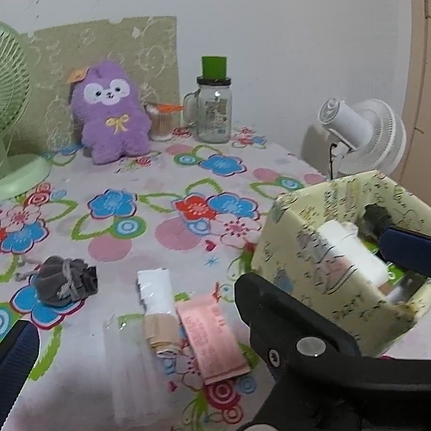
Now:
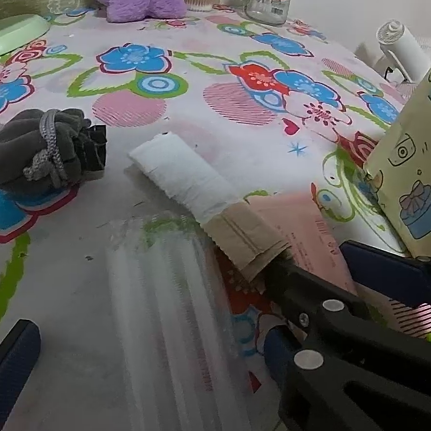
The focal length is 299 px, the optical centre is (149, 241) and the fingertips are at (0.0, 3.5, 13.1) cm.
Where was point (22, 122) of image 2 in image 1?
[51, 266]
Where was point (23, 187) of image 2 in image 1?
[56, 301]
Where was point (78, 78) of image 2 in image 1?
[77, 223]
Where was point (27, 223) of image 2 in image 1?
[59, 319]
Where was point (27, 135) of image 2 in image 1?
[56, 275]
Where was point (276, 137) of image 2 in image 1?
[198, 256]
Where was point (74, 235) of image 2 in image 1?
[85, 324]
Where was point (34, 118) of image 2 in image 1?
[58, 264]
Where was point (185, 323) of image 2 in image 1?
[138, 362]
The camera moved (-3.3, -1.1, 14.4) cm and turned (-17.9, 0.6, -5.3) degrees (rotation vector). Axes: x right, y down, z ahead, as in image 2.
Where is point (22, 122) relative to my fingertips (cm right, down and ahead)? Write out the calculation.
Match in image 1: (51, 266)
Lens distortion: too large to triangulate
Estimated depth ~ 13.5 cm
Right of the camera ~ -6.6 cm
Down from the camera ~ -6.1 cm
From the fingertips = (right, down, depth) - fingertips = (-6.6, -6.1, 13.5) - (0.0, 3.5, 13.1) = (-6.6, -9.6, 0.4) cm
Would closing now pinch that exact spot? no
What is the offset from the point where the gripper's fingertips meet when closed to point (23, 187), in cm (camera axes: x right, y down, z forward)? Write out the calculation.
Match in image 1: (56, 301)
Lens distortion: significant, but it mostly cancels in the depth
Without the rotation = (56, 301) rotated by (17.9, -0.6, 5.3) degrees = (53, 198)
Shift in x = 53 - 23 = 30 px
Pixels from centre = 53 - 149 = -96 px
Depth = (focal length * move right - pixels from centre * move ahead) / shift = (299 * (-3.3) - (-96) * 14.4) / 30 = (-986.7 - (-1382.4)) / 30 = 395.7 / 30 = 13.2 cm
Right of the camera ~ -6.0 cm
Down from the camera ~ -2.6 cm
From the fingertips = (right, down, depth) - fingertips = (-6.0, -2.6, 13.2) - (0.0, 3.5, 13.1) = (-6.0, -6.1, 0.1) cm
Would closing now pinch that exact spot? no
